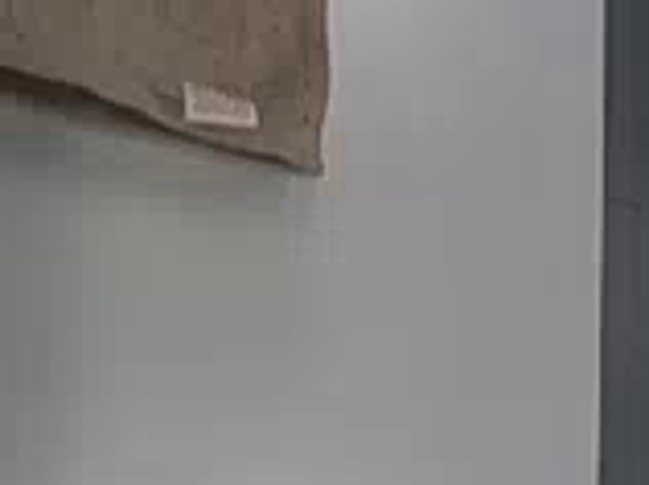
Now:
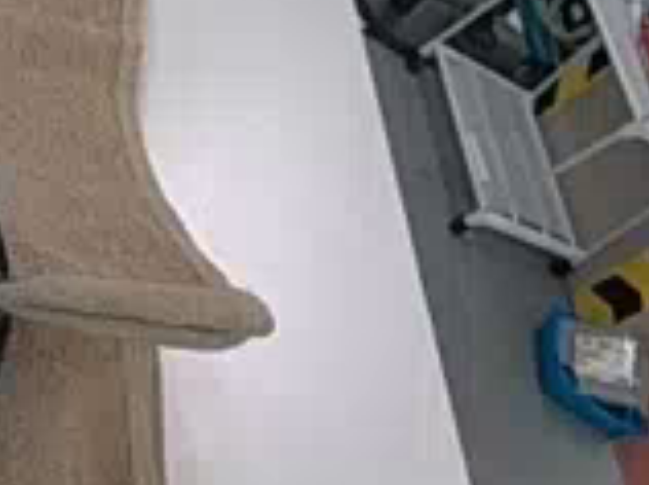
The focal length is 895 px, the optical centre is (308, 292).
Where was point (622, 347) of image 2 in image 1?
out of view
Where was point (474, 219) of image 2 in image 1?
out of view
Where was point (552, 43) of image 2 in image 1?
out of view
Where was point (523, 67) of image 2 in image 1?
out of view
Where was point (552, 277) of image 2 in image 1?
out of view
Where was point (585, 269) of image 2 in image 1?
out of view
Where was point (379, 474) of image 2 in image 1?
out of view
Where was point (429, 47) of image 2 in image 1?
out of view
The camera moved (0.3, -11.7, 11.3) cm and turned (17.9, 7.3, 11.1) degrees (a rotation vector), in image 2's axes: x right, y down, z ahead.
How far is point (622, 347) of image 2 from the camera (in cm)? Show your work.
Same point in image 1: out of view, so can't triangulate
Estimated depth: about 204.5 cm
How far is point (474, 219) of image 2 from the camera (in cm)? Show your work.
Same point in image 1: out of view, so can't triangulate
Estimated depth: about 207.3 cm
